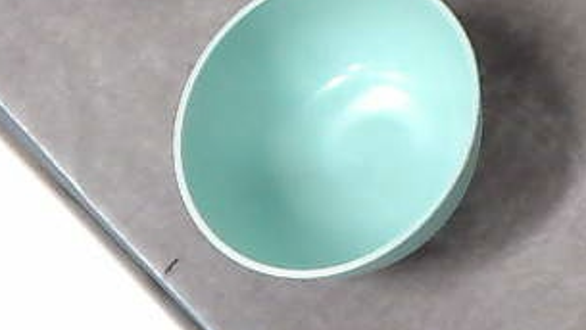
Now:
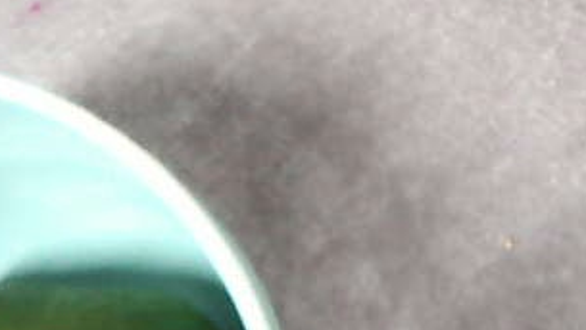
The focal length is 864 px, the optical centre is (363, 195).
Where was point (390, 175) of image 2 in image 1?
[514, 34]
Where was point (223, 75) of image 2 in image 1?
hidden
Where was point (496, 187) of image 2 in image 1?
[566, 27]
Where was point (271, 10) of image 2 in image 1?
out of view
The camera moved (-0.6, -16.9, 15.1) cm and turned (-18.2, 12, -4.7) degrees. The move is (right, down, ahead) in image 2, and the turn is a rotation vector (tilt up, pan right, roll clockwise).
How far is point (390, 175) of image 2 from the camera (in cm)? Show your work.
Same point in image 1: (514, 34)
Lens distortion: small
Without the rotation = (514, 34) rotated by (18.2, -12, 4.7) degrees = (363, -267)
Shift in y = -267 − 175 = -442 px
Pixels from centre = -267 − 195 = -462 px
Depth = (focal length × move down − pixels from centre × move ahead) ÷ shift = (864 × (-16.9) − (-462) × 15.1) ÷ (-442) = (-14601.6 − (-6976.2)) ÷ (-442) = -7625.4 ÷ (-442) = 17.3 cm
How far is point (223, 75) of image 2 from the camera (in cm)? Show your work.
Same point in image 1: hidden, so can't triangulate
Depth ≈ 17.8 cm
